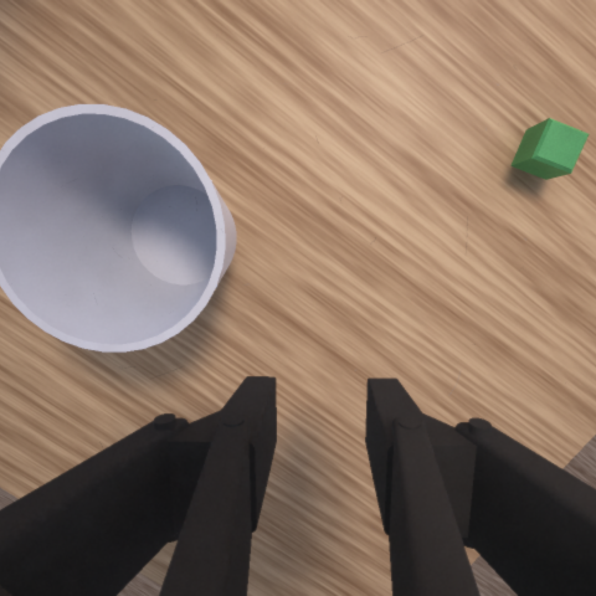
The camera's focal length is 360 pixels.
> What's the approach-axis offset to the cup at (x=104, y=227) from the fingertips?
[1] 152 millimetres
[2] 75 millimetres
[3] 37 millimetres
[2]
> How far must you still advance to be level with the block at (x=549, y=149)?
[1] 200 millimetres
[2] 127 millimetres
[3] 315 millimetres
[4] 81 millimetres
[4]
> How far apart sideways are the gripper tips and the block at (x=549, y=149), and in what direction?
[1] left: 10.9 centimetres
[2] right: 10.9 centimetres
[2]
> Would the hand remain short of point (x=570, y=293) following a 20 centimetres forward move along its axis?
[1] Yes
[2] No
[2]
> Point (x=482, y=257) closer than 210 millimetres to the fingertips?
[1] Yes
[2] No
[1]
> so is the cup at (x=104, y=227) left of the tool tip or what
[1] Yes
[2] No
[1]
